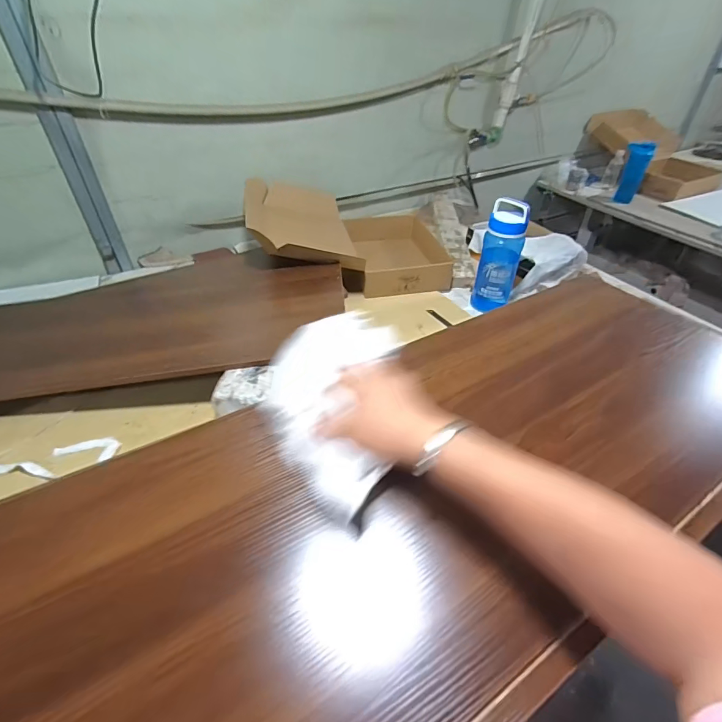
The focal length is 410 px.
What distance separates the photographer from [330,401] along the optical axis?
0.429 metres

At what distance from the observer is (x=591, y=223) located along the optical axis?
2192 mm

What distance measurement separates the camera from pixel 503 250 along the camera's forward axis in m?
1.023

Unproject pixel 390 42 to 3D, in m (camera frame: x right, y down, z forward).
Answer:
(0.095, -1.038, 1.317)

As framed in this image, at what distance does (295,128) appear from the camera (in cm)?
132.3

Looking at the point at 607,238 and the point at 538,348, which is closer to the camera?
the point at 538,348

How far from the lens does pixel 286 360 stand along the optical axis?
0.477 m

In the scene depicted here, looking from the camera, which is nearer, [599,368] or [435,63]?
[599,368]

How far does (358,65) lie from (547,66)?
0.757 m

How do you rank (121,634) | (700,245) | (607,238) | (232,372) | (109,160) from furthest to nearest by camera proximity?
(607,238) > (700,245) > (109,160) > (232,372) > (121,634)

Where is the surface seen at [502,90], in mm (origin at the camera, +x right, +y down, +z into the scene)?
(536, -1022, 1522)

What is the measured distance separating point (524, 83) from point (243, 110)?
3.535 feet

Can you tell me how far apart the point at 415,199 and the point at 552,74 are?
0.689 meters

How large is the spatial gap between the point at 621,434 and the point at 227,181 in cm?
126.6

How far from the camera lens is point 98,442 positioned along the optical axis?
0.756 metres

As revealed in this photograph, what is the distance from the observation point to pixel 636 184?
1662 mm

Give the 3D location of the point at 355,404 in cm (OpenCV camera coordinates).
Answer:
(-0.6, 4.4, 41.4)

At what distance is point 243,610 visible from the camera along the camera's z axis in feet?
1.019

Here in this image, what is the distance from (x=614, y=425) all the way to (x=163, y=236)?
1.307 meters

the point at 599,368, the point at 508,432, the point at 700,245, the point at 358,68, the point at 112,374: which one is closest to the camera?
the point at 508,432

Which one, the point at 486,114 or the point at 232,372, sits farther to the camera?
the point at 486,114

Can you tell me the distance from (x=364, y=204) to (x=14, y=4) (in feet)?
3.352

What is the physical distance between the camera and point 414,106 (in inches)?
57.07
